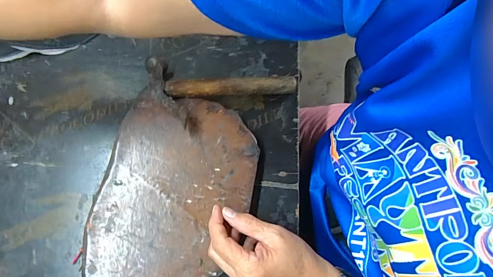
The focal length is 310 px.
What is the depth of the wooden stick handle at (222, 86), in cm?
39.4
